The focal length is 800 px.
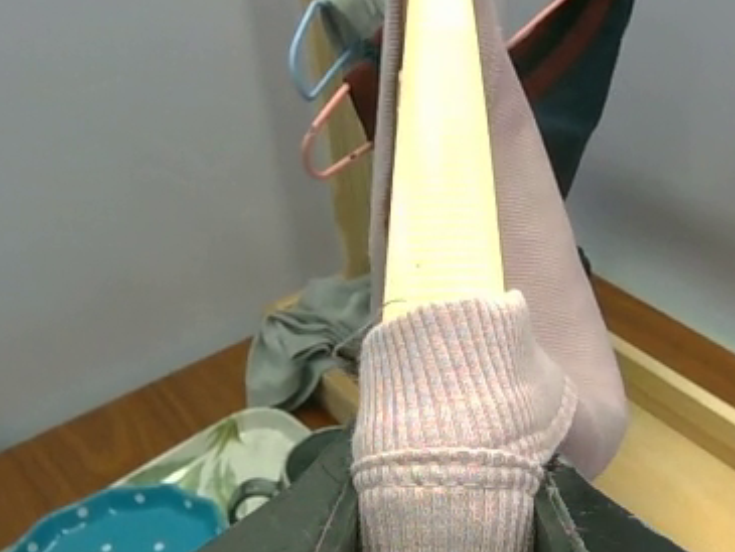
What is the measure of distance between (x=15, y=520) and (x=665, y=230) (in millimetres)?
692

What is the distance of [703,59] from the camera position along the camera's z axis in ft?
2.379

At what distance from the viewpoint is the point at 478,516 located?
9.8 centimetres

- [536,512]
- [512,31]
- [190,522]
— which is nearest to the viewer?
[536,512]

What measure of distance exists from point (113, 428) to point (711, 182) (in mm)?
634

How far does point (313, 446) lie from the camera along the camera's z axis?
601mm

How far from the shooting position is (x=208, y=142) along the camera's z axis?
0.812 metres

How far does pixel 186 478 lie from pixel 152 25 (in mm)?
401

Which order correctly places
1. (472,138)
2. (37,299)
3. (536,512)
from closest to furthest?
(536,512) < (472,138) < (37,299)

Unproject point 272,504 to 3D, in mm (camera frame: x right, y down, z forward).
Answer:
(-12, 29, 101)

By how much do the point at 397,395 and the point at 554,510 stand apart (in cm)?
2.6

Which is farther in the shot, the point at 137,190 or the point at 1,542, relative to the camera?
the point at 137,190

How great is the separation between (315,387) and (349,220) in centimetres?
17.2

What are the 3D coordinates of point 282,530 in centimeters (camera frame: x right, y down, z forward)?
(-1.0, 2.9, 9.1)

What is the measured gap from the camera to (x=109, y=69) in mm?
736

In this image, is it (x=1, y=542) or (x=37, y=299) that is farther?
(x=37, y=299)

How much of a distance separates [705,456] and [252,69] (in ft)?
1.827

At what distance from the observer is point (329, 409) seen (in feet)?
2.452

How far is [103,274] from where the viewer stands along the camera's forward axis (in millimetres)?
809

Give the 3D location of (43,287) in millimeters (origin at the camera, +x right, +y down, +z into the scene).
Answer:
(-303, 12, 782)

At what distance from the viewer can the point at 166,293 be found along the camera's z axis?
2.793ft

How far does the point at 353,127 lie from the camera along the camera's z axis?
0.757 m

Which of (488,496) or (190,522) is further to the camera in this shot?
(190,522)
